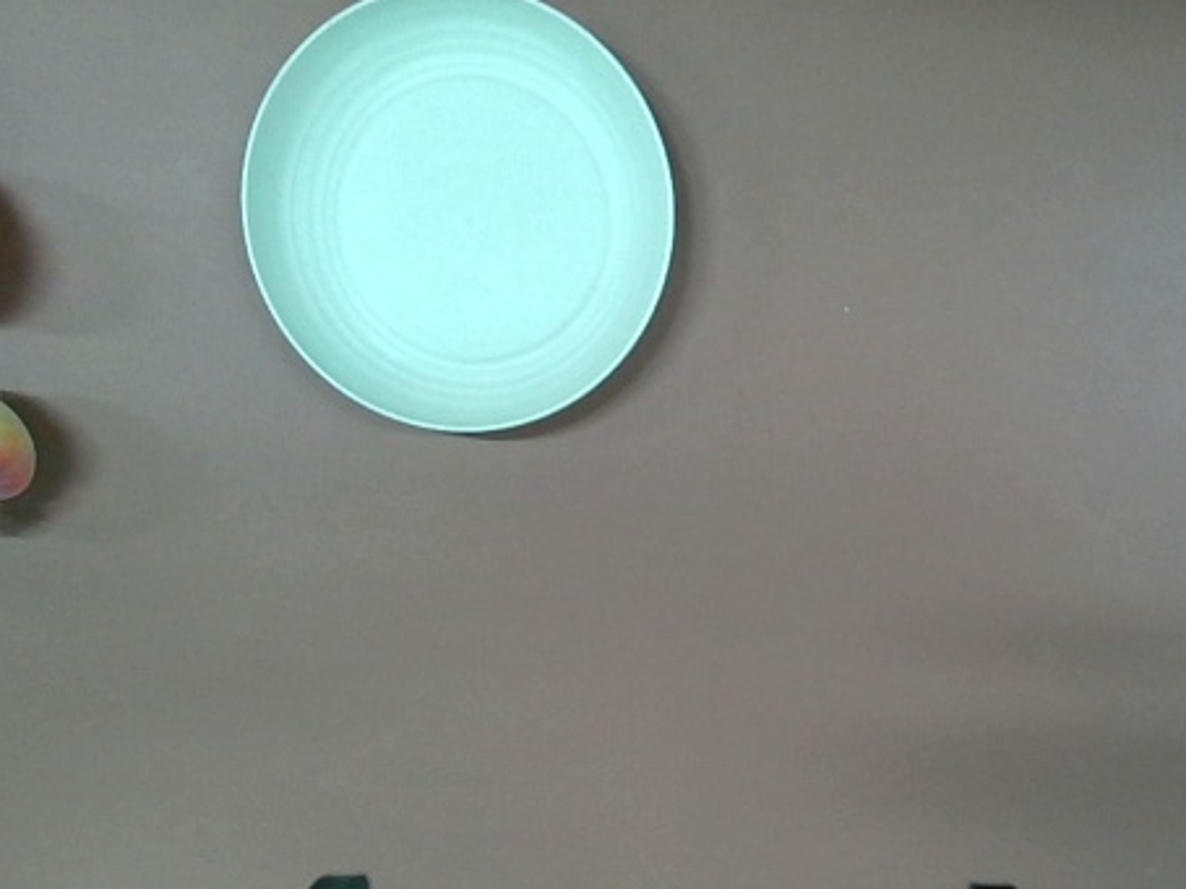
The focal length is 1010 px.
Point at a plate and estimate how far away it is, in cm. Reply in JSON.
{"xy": [457, 189], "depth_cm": 54.7}
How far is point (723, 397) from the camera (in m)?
0.565
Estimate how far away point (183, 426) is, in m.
0.570
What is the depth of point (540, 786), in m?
0.600
